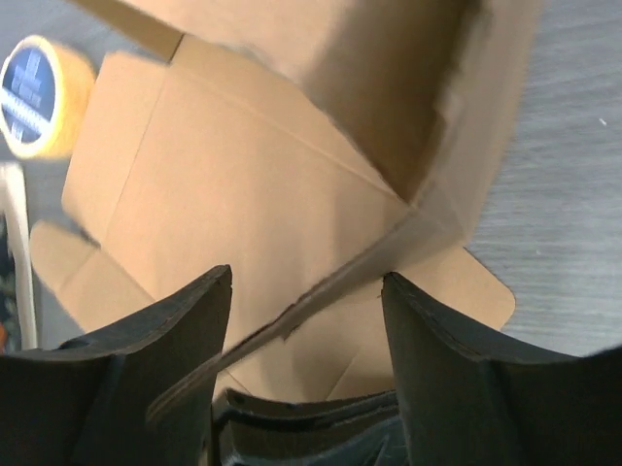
Which half of the photo could be discarded by mistake without losing the tape roll, right or left? right
If the tape roll were moved farther out on its current side of the gripper, which way would it go in the image, right or left? left
Poking the paper box at pixel <208, 162> so it moves away from the image's vertical centre line: left or right side? right
